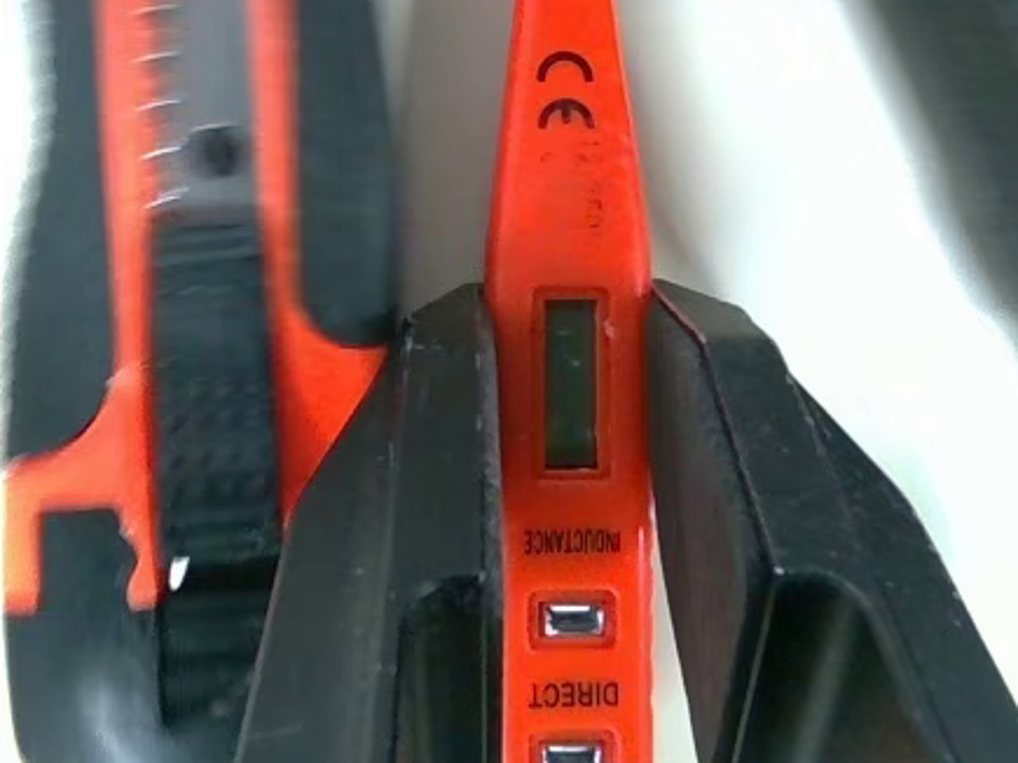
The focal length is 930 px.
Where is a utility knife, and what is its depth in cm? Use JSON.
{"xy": [188, 174], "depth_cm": 8.8}
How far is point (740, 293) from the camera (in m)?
0.11
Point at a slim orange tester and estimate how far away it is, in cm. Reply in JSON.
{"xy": [565, 148], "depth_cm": 9.1}
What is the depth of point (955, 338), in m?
0.11
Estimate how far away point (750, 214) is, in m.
0.11
